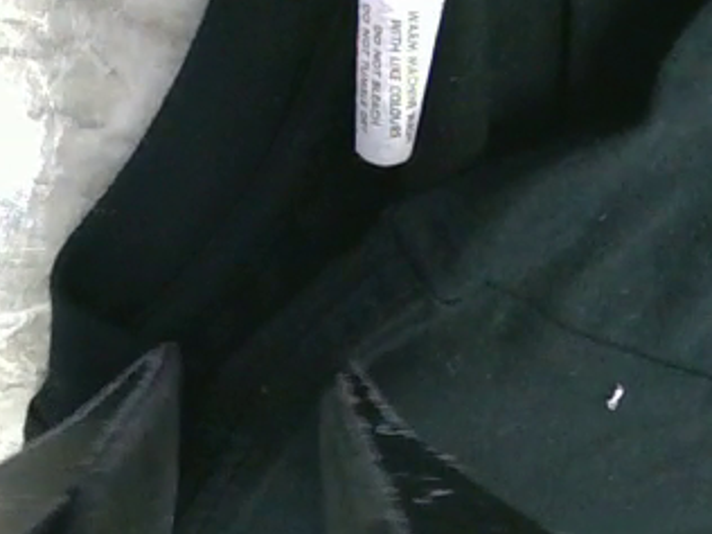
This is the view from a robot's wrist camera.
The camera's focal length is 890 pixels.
Less than 20 centimetres between the lens and pixel (215, 316)?
=> yes
Less than 30 centimetres between the lens and pixel (271, 363)?
=> yes
Less than 9 centimetres between the lens and pixel (188, 404)?
=> no
Less than 30 centimetres between the lens and pixel (170, 98)?
=> yes
Less than 23 centimetres between the lens and pixel (64, 465)?
=> yes
